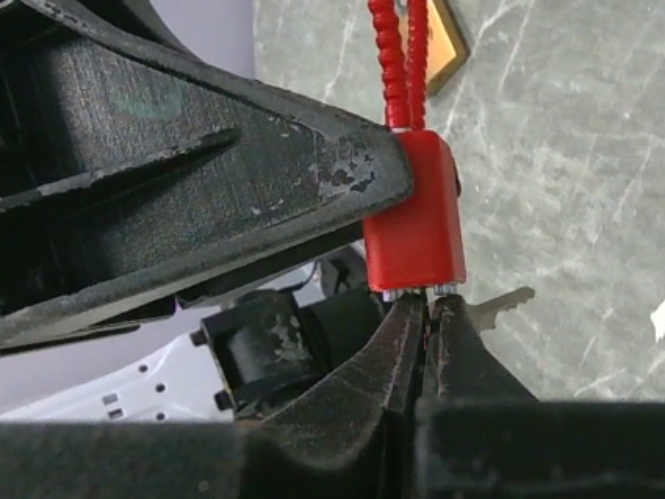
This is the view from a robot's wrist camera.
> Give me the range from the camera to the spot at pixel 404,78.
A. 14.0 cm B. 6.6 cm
A. 14.0 cm
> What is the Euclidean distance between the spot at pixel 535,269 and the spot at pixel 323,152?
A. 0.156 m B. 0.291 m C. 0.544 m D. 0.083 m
B. 0.291 m
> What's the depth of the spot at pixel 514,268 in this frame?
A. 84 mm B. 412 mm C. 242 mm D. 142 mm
B. 412 mm
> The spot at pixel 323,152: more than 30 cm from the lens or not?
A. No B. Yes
A. No
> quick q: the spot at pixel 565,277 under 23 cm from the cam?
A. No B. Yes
A. No
